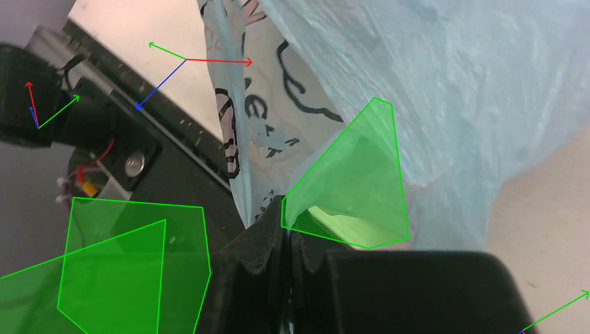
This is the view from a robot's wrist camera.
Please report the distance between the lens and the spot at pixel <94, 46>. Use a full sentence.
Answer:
From the lens, the spot at pixel <94, 46> is about 44.9cm away.
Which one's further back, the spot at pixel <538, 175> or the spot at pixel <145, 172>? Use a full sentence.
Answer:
In this photo, of the spot at pixel <538, 175> and the spot at pixel <145, 172>, the more distant one is the spot at pixel <145, 172>.
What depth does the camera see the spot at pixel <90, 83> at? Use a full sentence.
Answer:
From where the picture was taken, the spot at pixel <90, 83> is about 42.2cm away.
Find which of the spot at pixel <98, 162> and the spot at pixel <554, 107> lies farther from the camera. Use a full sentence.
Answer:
Of the spot at pixel <98, 162> and the spot at pixel <554, 107>, the more remote from the camera is the spot at pixel <98, 162>.
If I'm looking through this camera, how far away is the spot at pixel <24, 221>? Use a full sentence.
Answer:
The camera's distance to the spot at pixel <24, 221> comes out to 43.5cm.
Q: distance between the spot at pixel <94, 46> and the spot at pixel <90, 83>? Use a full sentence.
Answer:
The spot at pixel <90, 83> lies at a distance from the spot at pixel <94, 46> of about 7.0cm.
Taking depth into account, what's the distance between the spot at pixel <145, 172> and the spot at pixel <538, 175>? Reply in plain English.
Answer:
Straight-line distance, the spot at pixel <145, 172> to the spot at pixel <538, 175>: 37.1cm.
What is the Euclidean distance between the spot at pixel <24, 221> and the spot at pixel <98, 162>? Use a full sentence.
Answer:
The segment joining the spot at pixel <24, 221> and the spot at pixel <98, 162> has a length of 17.7cm.
